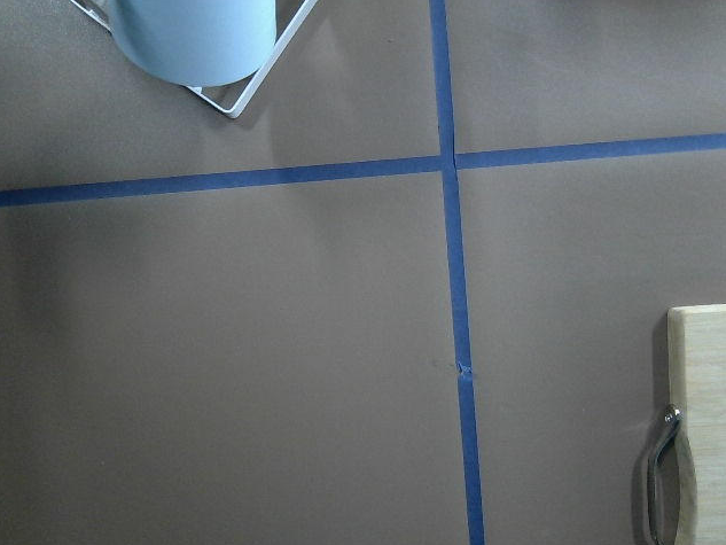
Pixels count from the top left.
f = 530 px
### Straight-line distance, the point at (225, 217) to the point at (507, 29) in cm?
Around 21.4 cm.

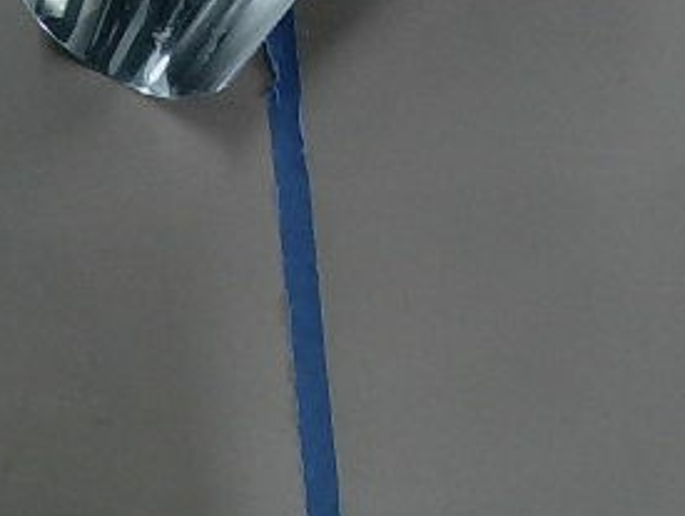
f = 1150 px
### Straight-line distance, the point at (58, 499) to the point at (541, 482) in cm?
Around 14.1 cm.

